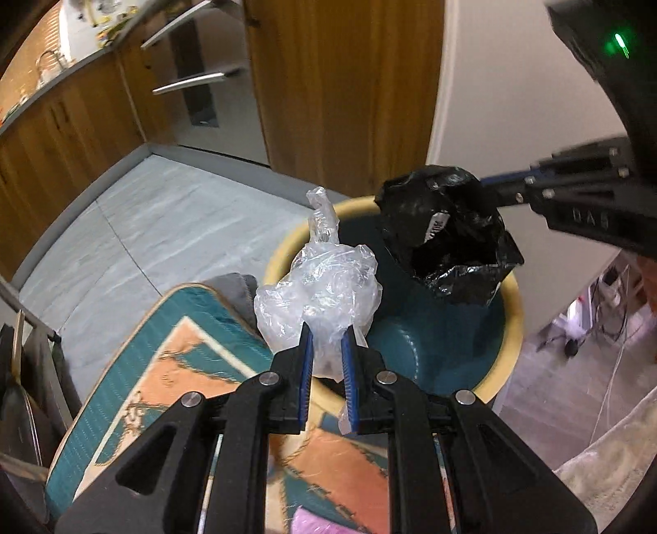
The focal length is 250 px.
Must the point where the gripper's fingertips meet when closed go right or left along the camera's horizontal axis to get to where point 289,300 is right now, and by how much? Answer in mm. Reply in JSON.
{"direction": "left", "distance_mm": 18}

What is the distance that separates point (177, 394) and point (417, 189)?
265 mm

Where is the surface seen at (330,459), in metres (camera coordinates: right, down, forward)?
(0.004, 0.148, 0.157)

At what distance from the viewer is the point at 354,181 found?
1.675 feet

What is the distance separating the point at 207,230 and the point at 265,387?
0.69m

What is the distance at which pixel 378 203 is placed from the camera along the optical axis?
16.2 cm

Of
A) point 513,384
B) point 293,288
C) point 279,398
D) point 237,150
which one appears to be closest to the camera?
point 279,398

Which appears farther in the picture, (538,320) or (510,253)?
(538,320)

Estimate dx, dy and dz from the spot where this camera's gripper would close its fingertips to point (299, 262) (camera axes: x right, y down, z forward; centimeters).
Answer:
(-1.4, -3.9, 1.4)

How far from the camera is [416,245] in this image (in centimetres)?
16.4

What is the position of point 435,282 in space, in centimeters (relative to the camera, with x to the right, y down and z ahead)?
(8.0, 1.0, 17.2)

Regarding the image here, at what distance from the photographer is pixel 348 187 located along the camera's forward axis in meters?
0.53

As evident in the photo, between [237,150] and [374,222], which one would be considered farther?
[237,150]

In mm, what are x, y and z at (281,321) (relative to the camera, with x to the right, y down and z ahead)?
(-22, 26, 124)

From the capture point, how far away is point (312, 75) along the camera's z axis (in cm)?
36.6

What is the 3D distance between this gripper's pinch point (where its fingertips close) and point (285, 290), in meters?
0.03

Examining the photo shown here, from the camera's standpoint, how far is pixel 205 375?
0.20 metres

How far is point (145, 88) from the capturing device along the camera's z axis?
2.196 feet

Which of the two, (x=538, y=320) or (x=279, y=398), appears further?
(x=538, y=320)

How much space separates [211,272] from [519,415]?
757mm

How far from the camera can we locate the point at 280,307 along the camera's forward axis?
5.02 inches

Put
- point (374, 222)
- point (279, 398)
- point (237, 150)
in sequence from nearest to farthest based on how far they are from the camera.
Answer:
point (279, 398) < point (374, 222) < point (237, 150)

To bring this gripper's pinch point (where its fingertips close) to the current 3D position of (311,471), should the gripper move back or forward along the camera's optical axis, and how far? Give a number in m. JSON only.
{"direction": "forward", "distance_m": 0.021}

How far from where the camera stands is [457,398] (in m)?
0.06

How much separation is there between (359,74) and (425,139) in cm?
15.7

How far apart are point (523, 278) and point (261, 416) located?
38.9cm
